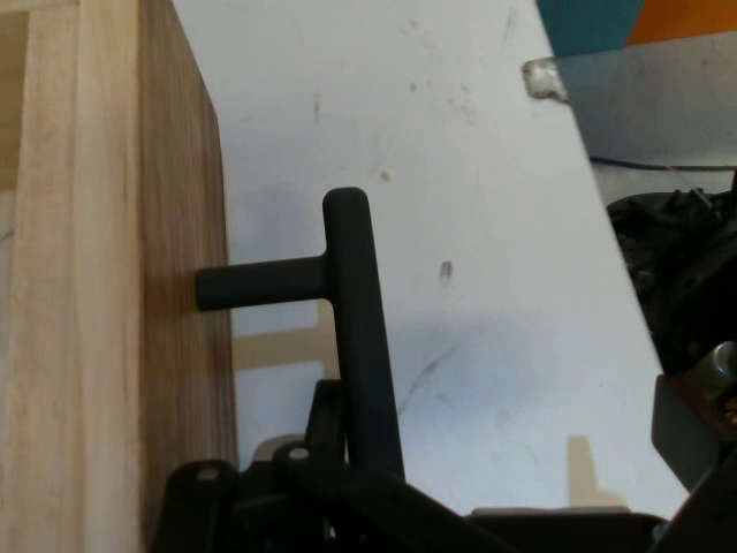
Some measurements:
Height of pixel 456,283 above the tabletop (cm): 0.0
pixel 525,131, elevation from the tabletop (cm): 0.0
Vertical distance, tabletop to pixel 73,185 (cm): 12.7
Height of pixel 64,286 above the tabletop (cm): 12.7
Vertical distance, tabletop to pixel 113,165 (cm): 12.7
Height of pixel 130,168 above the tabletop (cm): 12.7
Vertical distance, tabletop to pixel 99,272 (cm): 12.7
